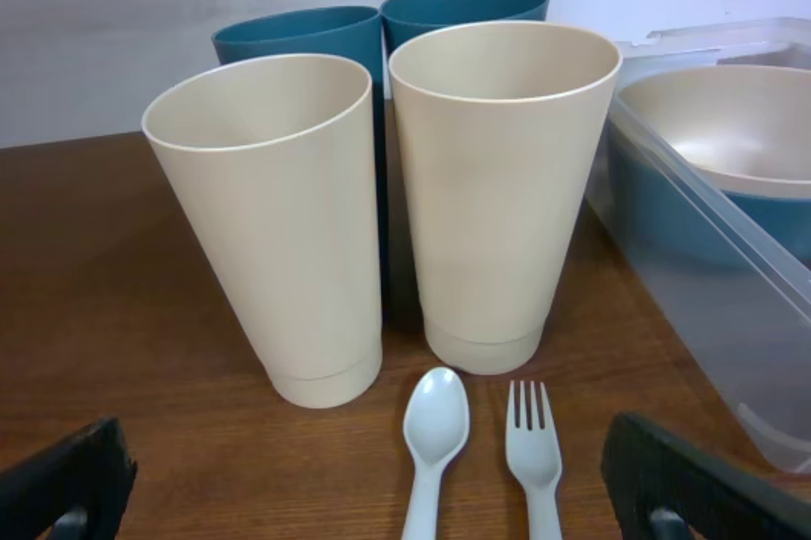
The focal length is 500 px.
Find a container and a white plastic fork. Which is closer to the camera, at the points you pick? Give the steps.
Container: pixel (759, 308), depth ~ 20.7 cm
White plastic fork: pixel (531, 441), depth ~ 24.4 cm
Compare the depths: 20.7 < 24.4
Answer: container
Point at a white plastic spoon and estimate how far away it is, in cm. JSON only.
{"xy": [436, 416], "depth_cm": 25.7}
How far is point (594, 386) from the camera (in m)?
0.270
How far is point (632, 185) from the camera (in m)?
0.299
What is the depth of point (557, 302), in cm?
32.1
